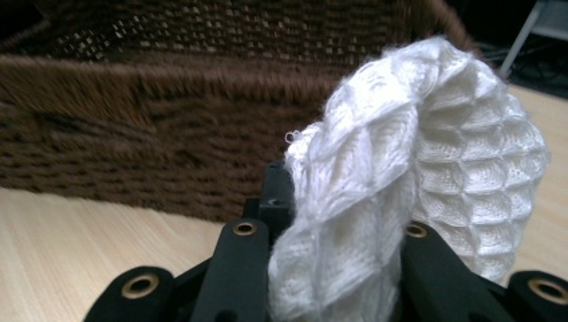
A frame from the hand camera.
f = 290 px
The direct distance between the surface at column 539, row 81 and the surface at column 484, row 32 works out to 0.421 meters.
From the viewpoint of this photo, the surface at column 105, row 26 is 0.384 meters away.
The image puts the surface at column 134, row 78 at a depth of 0.128 meters.
